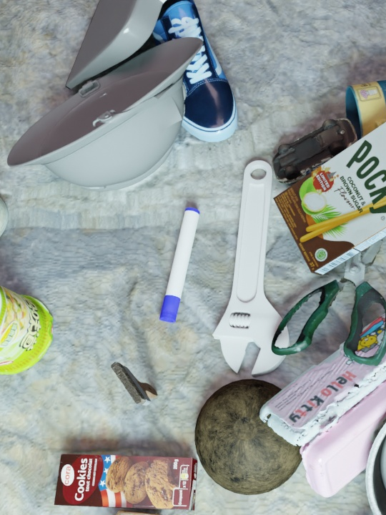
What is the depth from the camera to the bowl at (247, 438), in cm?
68.7
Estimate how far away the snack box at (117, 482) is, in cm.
69.1
